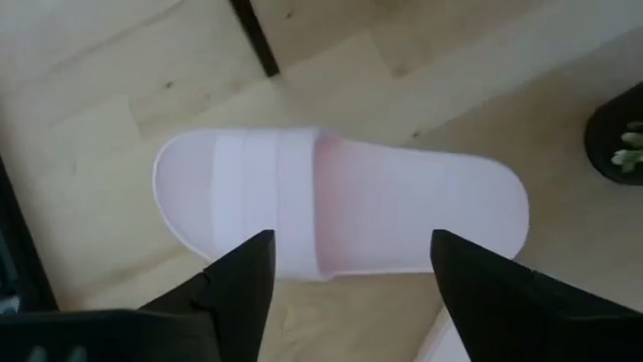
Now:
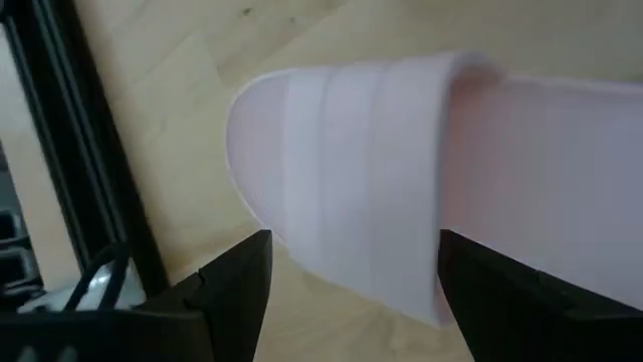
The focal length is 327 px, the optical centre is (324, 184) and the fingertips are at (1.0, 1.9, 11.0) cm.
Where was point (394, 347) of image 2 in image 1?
[288, 326]
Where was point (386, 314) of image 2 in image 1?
[280, 298]
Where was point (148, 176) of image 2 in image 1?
[44, 219]
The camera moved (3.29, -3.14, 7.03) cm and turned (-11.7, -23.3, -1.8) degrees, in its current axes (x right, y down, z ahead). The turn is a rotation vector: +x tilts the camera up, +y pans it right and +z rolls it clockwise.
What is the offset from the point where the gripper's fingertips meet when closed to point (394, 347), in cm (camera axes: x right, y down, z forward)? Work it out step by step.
In image 1: (288, 326)
Lens distortion: small
With the camera's turn undone = (288, 326) rotated by (11.7, 23.3, 1.8) degrees = (419, 256)
Shift in y = 256 − 347 = -91 px
Pixels from centre = 256 − 184 = 72 px
Depth = (focal length × move down − pixels from centre × move ahead) / shift = (327 × (-3.14) − 72 × 7.03) / (-91) = (-1026.78 − 506.16) / (-91) = -1532.94 / (-91) = 16.8 cm
Right of the camera = (x − centre x) × depth / focal length = (394 − 324) × 16.8 / 327 = 3.6 cm
Down from the camera = (y − centre y) × depth / focal length = (347 − 184) × 16.8 / 327 = 8.4 cm
From the fingertips = (right, down, depth) − fingertips = (3.6, 8.4, 16.8) − (1.0, 1.9, 11.0) = (2.6, 6.5, 5.8) cm
Between the fingers? no
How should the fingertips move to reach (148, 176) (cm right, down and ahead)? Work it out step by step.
In image 1: (44, 219)
Lens distortion: small
With the camera's turn undone = (44, 219) rotated by (11.7, 23.3, 1.8) degrees = (222, 146)
Shift in x = 222 − 148 = 74 px
Pixels from centre = 222 − 324 = -102 px
Depth = (focal length × move right − pixels from centre × move ahead) / shift = (327 × 3.29 − (-102) × 7.03) / 74 = (1075.83 − (-717.06)) / 74 = 1792.89 / 74 = 24.2 cm
Right of the camera = (x − centre x) × depth / focal length = (148 − 324) × 24.2 / 327 = -13.0 cm
Down from the camera = (y − centre y) × depth / focal length = (176 − 184) × 24.2 / 327 = -0.6 cm
From the fingertips = (right, down, depth) − fingertips = (-13.0, -0.6, 24.2) − (1.0, 1.9, 11.0) = (-14.0, -2.5, 13.2) cm
Between the fingers? no
